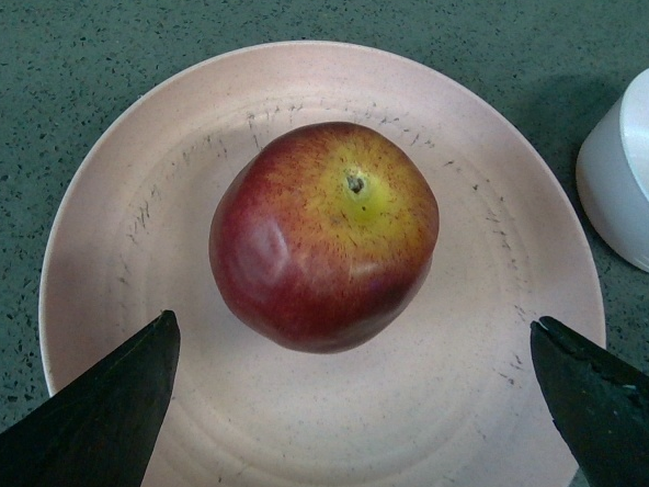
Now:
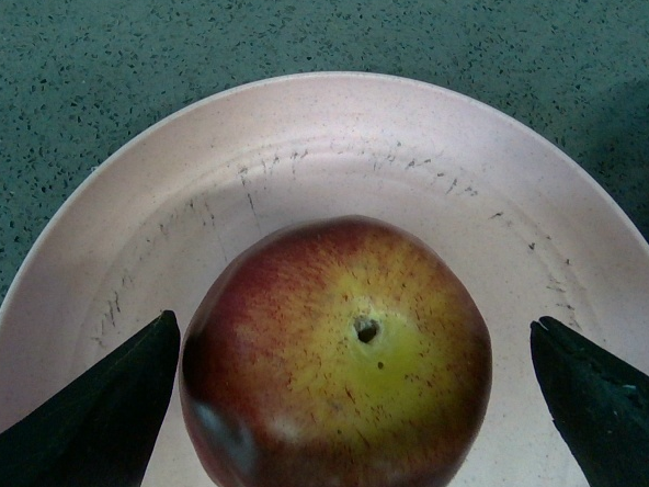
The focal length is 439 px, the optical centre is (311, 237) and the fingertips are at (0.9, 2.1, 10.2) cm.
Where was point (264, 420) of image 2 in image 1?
[287, 230]
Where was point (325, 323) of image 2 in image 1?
[328, 173]
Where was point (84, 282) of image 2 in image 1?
[123, 190]
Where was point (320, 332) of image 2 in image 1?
[325, 178]
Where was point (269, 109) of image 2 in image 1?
[274, 67]
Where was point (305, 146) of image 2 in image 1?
[300, 101]
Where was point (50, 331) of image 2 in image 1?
[97, 223]
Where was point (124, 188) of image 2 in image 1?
[158, 117]
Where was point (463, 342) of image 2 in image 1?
[418, 198]
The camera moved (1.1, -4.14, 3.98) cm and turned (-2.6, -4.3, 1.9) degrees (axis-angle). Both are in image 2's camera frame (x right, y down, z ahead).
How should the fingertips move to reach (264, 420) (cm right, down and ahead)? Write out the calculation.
In image 1: (287, 230)
Lens distortion: small
Corrected for the turn = (287, 230) rotated by (2.6, 4.3, -1.9) degrees = (319, 210)
Disparity in y = 210 - 420 = -210 px
Pixels from centre = 210 - 237 = -27 px
Depth = (focal length * move down - pixels from centre * move ahead) / disparity = (439 * (-4.14) - (-27) * 3.98) / (-210) = (-1817.46 - (-107.46)) / (-210) = -1710 / (-210) = 8.1 cm
Right of the camera = (x - centre x) * depth / focal length = (264 - 311) * 8.1 / 439 = -0.9 cm
Down from the camera = (y - centre y) * depth / focal length = (420 - 237) * 8.1 / 439 = 3.4 cm
Offset = (right, down, depth) - fingertips = (-0.9, 3.4, 8.1) - (0.9, 2.1, 10.2) = (-1.8, 1.3, -2.1) cm
Would the fingertips close on that exact spot? yes
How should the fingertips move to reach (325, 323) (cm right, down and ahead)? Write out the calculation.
In image 1: (328, 173)
Lens distortion: small
Corrected for the turn = (328, 173) rotated by (2.6, 4.3, -1.9) degrees = (359, 151)
Disparity in y = 151 - 323 = -172 px
Pixels from centre = 151 - 237 = -86 px
Depth = (focal length * move down - pixels from centre * move ahead) / disparity = (439 * (-4.14) - (-86) * 3.98) / (-172) = (-1817.46 - (-342.28)) / (-172) = -1475.18 / (-172) = 8.6 cm
Right of the camera = (x - centre x) * depth / focal length = (325 - 311) * 8.6 / 439 = 0.3 cm
Down from the camera = (y - centre y) * depth / focal length = (323 - 237) * 8.6 / 439 = 1.7 cm
Offset = (right, down, depth) - fingertips = (0.3, 1.7, 8.6) - (0.9, 2.1, 10.2) = (-0.6, -0.4, -1.6) cm
Would the fingertips close on that exact spot? maybe
